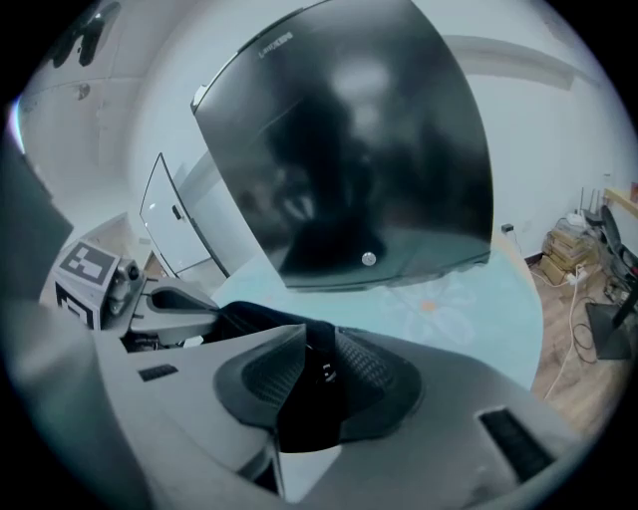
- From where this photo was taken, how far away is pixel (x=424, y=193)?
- Around 15.7 centimeters.
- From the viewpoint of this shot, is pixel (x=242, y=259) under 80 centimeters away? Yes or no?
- No.
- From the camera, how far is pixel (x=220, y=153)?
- Around 20.7 centimeters.
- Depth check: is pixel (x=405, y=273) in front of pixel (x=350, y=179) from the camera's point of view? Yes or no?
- No.
